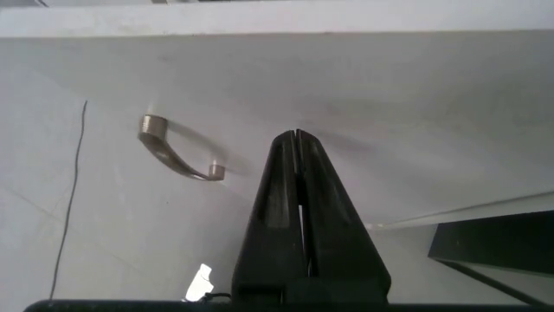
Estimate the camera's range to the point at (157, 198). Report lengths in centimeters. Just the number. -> 100.7
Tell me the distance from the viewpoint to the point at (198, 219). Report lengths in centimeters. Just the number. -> 96.3
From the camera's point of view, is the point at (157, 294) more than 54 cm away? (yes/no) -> Yes
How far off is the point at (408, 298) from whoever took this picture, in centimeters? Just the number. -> 82.0
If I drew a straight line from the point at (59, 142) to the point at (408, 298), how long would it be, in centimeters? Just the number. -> 138.8
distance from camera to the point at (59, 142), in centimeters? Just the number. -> 114.6
